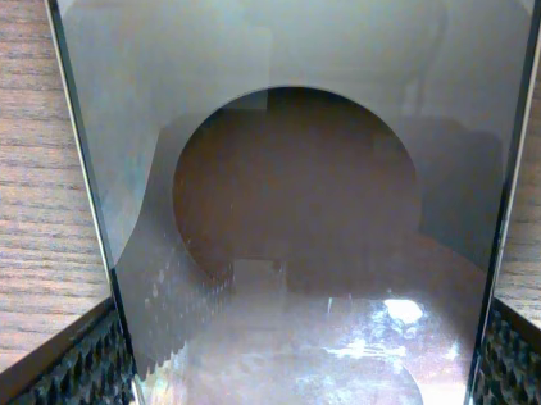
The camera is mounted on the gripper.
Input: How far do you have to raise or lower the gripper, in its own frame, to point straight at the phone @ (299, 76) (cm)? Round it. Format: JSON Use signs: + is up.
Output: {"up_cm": 6}
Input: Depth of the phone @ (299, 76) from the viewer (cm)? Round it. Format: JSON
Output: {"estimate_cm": 8}
